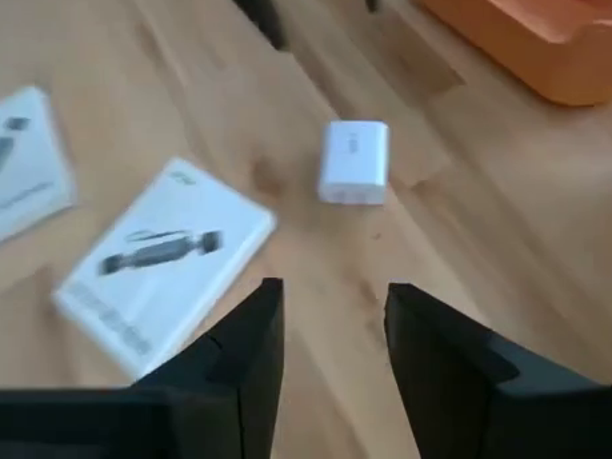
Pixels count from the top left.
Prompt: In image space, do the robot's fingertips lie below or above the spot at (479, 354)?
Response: Above

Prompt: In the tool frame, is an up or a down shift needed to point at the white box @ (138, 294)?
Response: Down

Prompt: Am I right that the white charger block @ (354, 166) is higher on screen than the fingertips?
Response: Yes

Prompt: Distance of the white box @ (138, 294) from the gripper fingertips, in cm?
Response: About 18.0 centimeters

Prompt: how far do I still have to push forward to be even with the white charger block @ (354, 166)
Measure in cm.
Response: About 15.2 centimeters

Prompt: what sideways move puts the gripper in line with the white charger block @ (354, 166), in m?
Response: Right 0.021 meters

